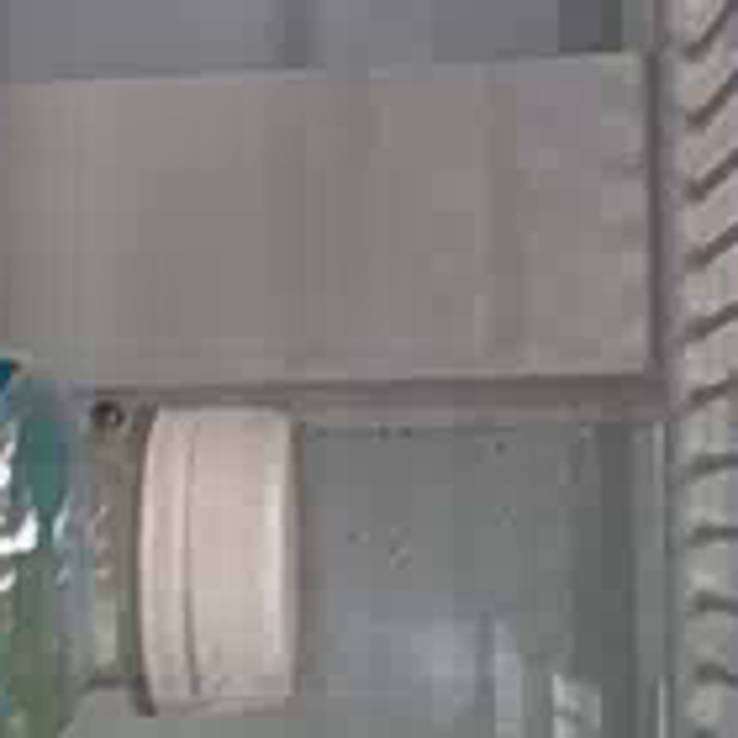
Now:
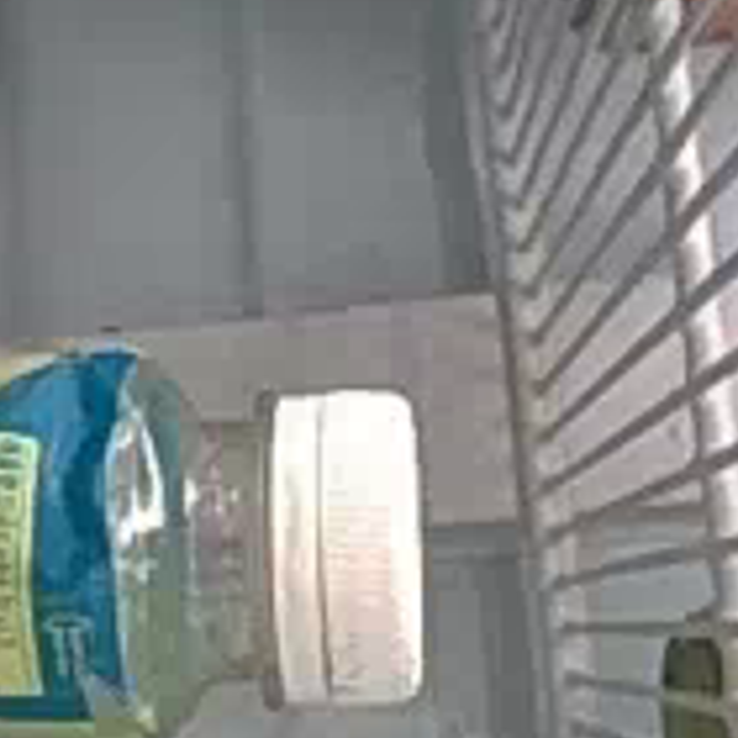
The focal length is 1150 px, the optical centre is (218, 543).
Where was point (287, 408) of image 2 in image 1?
moved
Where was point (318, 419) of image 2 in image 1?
moved
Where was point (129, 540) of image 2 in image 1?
moved
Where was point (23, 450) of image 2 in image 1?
moved
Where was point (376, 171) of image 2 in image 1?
out of view
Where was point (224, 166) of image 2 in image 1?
out of view
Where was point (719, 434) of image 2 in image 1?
out of view
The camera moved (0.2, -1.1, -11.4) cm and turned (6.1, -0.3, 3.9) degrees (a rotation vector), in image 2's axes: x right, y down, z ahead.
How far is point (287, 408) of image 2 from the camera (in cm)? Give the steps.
Match in image 1: it moved, so can't triangulate
Estimated depth ~ 14.4 cm
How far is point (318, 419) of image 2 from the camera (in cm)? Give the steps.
Match in image 1: it moved, so can't triangulate
Estimated depth ~ 14.2 cm
